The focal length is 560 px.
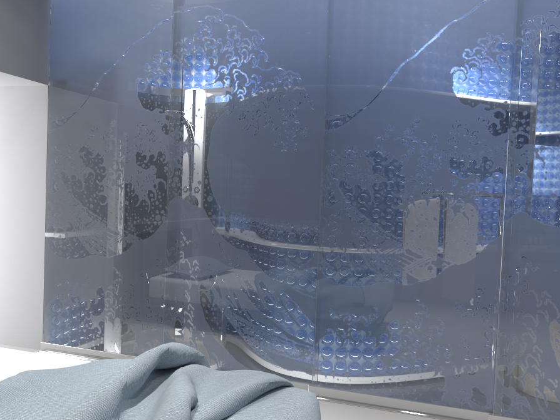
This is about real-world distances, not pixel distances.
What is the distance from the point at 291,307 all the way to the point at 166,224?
1.02 meters

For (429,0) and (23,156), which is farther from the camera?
(23,156)

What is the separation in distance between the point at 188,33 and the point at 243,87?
0.55m

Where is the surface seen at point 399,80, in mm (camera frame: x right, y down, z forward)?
(704, -761, 3281)

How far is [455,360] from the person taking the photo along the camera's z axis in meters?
3.24

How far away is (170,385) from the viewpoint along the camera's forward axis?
2.09m

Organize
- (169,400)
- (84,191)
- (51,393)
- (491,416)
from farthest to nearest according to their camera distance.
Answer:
(84,191)
(491,416)
(51,393)
(169,400)

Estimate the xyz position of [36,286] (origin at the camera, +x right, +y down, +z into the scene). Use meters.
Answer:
(-1.85, 0.58, 4.17)

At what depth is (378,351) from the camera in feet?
11.0

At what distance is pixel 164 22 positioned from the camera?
148 inches

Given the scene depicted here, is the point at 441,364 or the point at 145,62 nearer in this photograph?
the point at 441,364

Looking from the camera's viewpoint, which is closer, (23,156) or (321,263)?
(321,263)

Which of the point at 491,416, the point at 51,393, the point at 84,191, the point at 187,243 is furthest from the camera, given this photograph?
the point at 84,191

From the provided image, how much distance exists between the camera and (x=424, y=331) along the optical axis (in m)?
3.28

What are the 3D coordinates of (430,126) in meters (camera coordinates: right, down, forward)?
(0.87, -0.48, 3.24)

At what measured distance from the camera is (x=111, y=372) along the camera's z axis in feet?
8.06

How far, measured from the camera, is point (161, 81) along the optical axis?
12.4ft

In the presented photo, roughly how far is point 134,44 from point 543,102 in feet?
8.63

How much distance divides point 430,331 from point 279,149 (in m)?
1.43

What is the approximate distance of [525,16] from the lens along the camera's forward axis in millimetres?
3055

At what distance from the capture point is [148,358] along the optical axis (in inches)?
88.8

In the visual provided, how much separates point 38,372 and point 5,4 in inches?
101

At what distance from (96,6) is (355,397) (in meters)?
3.18
